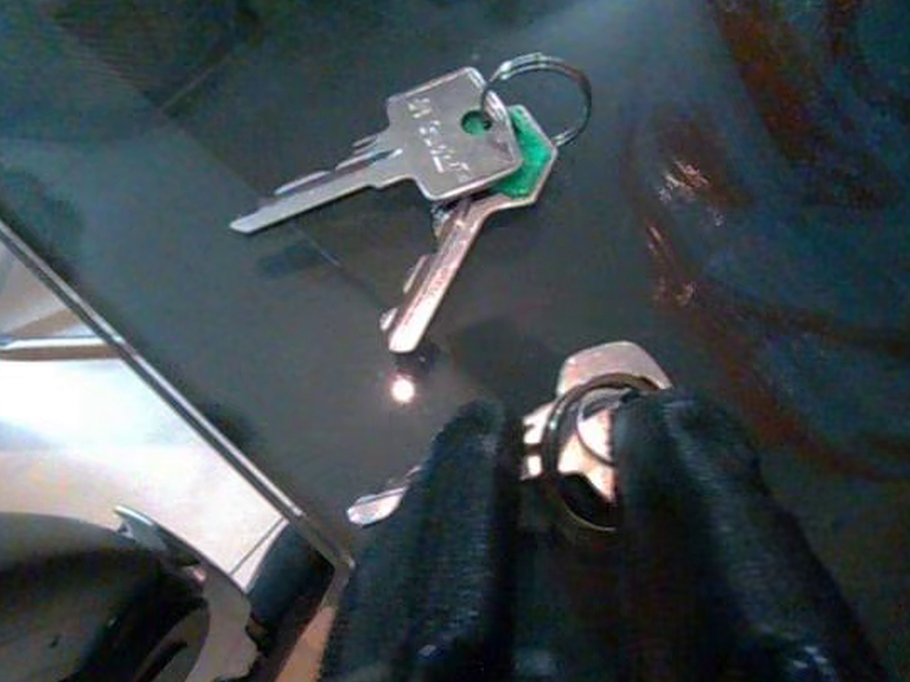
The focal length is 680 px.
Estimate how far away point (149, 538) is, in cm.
35.8
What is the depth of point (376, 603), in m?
0.064
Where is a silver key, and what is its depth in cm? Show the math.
Pixel: (427, 147)
Edge pixels: (231, 225), (506, 115)
Size in pixels = sqrt((506 - 231)^2 + (225 - 115)^2) = 296 px
Physical size ≈ 5.1 cm
Depth = focal length * physical size / size in pixels = 680 * 5.1 / 296 = 11.7 cm
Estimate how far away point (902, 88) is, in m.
0.131
